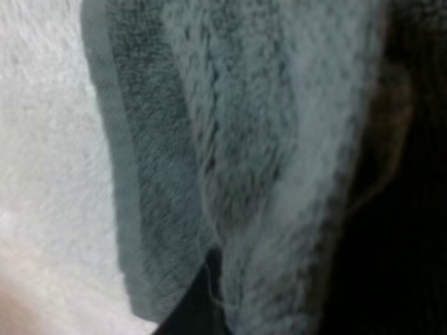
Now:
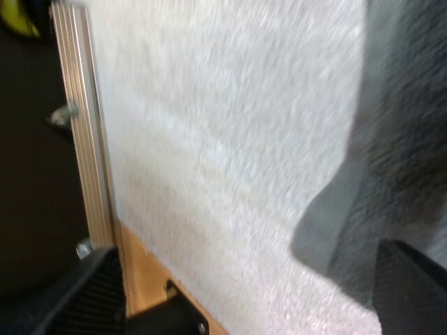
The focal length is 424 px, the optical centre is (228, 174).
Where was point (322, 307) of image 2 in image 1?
out of view
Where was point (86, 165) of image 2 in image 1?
out of view
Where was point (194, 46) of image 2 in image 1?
out of view
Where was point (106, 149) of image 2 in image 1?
out of view
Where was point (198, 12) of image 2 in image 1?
out of view
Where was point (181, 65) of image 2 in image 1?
out of view
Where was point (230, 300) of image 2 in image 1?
out of view
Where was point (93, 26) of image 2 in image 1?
out of view
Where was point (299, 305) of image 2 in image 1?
out of view
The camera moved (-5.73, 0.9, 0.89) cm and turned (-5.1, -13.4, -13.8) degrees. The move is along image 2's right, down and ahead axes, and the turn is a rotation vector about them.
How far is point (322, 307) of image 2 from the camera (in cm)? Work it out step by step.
In image 1: out of view, so can't triangulate
Estimated depth ≈ 30.0 cm
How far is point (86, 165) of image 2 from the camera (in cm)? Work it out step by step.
In image 1: out of view, so can't triangulate
Estimated depth ≈ 62.2 cm
